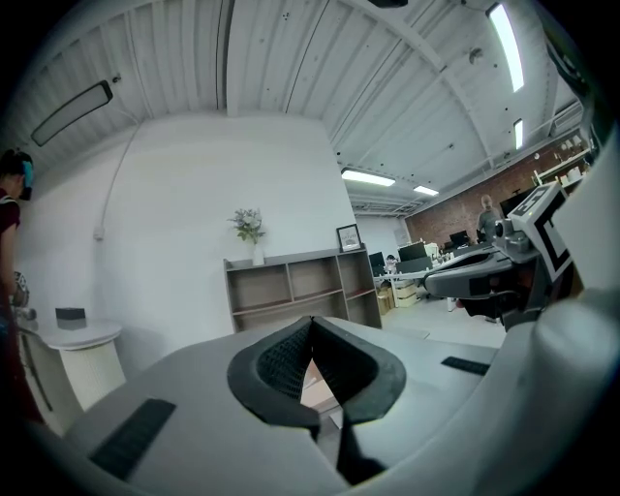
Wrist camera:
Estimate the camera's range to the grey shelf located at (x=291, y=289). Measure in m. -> about 0.76 m
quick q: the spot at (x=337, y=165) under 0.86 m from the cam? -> nope
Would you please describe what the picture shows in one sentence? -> A wide-angle view past a gripper's dark jaws shows a room with a low shelving unit holding a plant in a vase and a picture frame, a person at the left edge, and desks with monitors on the right.
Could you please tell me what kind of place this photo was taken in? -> It was taken indoors, in what looks like an open office or workshop with white walls.
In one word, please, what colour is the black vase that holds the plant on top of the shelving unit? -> White
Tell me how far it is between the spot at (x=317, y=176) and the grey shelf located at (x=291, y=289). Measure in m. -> about 0.96 m
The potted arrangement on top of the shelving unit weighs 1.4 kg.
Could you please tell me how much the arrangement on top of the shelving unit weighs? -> 1.4 kg
